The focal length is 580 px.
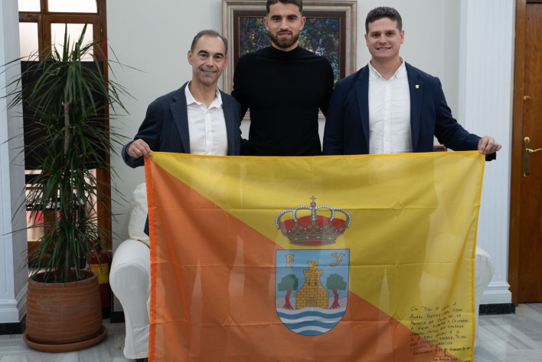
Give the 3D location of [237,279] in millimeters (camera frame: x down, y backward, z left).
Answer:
(386, -2283, 131)

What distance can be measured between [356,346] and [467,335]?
0.45 metres

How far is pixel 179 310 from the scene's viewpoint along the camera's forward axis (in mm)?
2280

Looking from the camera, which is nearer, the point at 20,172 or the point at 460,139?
the point at 460,139

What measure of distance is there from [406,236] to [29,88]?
2.30 metres

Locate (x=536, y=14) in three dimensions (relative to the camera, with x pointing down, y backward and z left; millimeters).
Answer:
(-1130, -3910, -1809)

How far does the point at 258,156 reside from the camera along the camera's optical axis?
2283mm

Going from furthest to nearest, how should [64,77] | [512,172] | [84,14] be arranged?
[84,14], [512,172], [64,77]

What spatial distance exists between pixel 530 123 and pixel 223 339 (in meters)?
2.79

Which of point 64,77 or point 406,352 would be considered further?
point 64,77

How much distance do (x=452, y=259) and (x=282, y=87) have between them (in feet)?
3.31

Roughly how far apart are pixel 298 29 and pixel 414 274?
3.76 feet

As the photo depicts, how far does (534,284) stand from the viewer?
412 centimetres

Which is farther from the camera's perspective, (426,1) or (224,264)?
(426,1)

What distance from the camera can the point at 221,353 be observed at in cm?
229

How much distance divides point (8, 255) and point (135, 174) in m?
0.90

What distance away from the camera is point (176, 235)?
7.44 ft

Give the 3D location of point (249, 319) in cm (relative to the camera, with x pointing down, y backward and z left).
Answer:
(54, -229, 8)

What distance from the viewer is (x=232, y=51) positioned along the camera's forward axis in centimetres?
369

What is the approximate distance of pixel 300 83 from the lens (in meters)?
2.53

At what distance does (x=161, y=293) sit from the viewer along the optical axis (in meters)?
2.26

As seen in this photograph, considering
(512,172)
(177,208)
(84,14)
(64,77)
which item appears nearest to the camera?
(177,208)

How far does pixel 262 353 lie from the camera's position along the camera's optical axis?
230 centimetres
